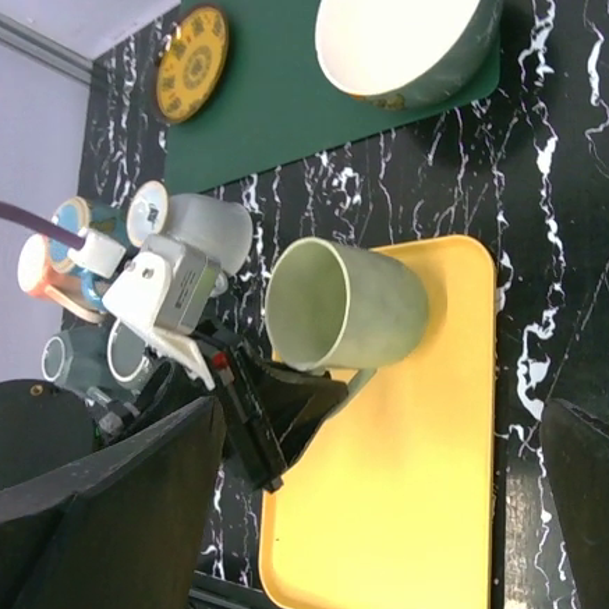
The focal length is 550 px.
Q1. Could you work out how far sideways the hand needs to shift to line up with the bowl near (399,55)?
A1. Right: 13 millimeters

Q2. How far must the arm move sideways so the gripper is aligned with the yellow tray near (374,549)?
A2. Left: 8 millimeters

Q3. How far is it, along the gripper's heading, from the fingertips to the bowl?
a. 882 millimeters b. 384 millimeters c. 582 millimeters d. 253 millimeters
A3. b

